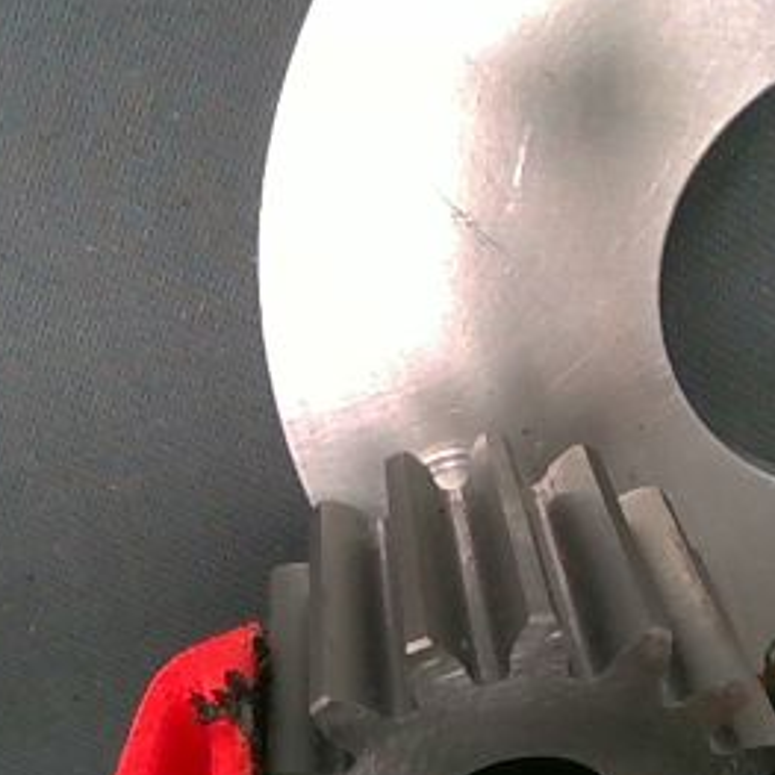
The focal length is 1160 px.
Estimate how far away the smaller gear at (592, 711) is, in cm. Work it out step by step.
Real size: about 3.8 cm
Endpoints: (272, 711), (773, 711)
Size in pixels = 773 - 272 = 501 px
Depth = focal length * real size / size in pixels = 1160 * 3.8 / 501 = 8.8 cm
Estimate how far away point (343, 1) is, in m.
0.12
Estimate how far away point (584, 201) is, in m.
0.13
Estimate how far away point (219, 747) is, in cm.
8.3
